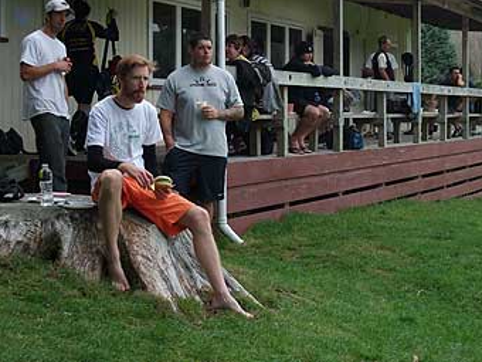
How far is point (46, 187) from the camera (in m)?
5.645
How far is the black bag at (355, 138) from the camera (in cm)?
1143.0
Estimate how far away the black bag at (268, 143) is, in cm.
963.3
